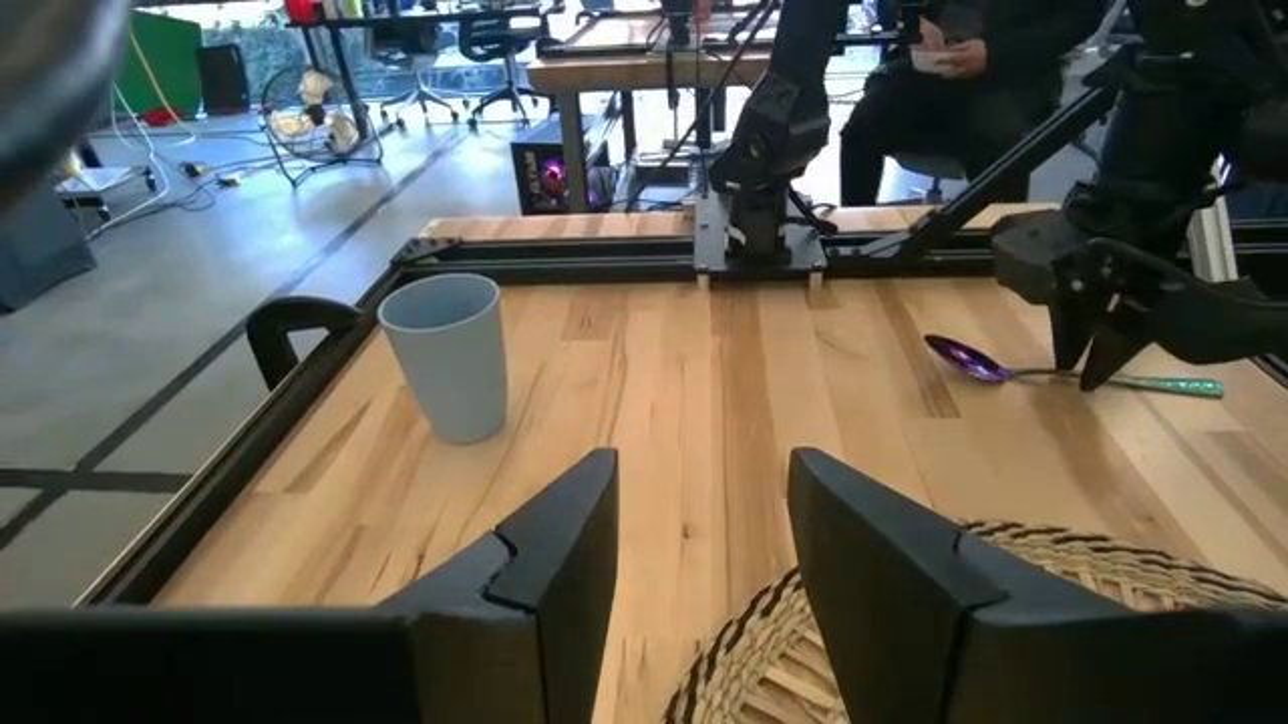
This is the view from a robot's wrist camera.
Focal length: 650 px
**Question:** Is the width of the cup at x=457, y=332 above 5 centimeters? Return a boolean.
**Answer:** True

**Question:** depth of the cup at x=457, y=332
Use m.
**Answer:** 0.414 meters

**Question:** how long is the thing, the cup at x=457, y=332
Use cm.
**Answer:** 12.0 centimeters

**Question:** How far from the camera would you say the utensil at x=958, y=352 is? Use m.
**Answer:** 0.513 meters

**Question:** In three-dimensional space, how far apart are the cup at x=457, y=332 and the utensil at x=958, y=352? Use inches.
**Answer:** 15.0 inches

